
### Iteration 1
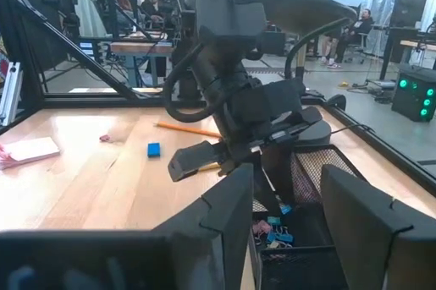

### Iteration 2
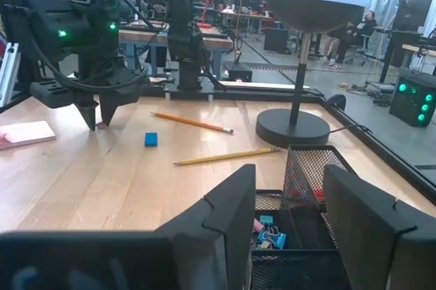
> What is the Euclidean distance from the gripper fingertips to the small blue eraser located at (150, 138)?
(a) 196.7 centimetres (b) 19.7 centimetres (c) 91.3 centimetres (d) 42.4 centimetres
(d) 42.4 centimetres

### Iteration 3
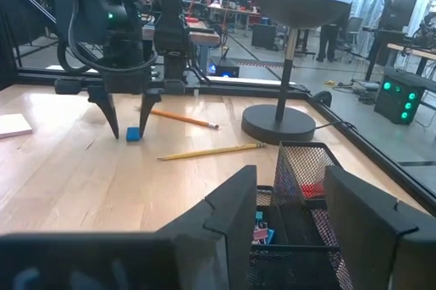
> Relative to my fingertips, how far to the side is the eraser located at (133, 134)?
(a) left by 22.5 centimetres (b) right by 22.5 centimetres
(a) left by 22.5 centimetres
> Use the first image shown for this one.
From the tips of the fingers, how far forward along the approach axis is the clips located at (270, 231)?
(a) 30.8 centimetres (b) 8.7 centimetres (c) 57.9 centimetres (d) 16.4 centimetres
(d) 16.4 centimetres
